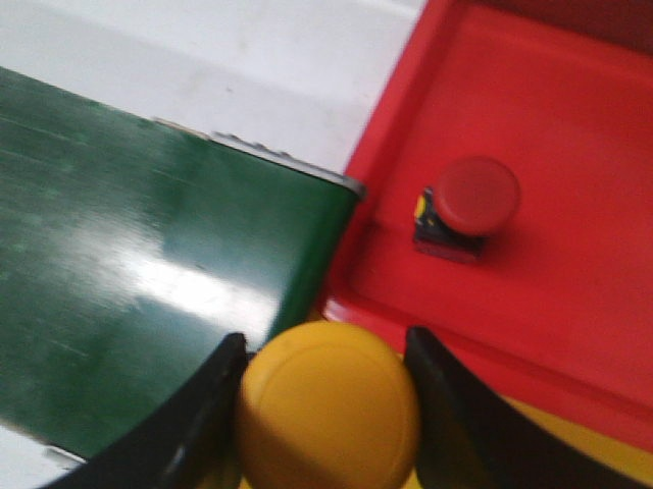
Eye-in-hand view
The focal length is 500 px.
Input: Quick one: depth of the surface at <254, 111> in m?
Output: It's roughly 0.320 meters from the lens.
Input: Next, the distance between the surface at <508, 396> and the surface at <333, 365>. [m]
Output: Roughly 0.175 meters in a straight line.
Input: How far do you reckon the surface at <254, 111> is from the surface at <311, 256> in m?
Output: roughly 0.135 meters
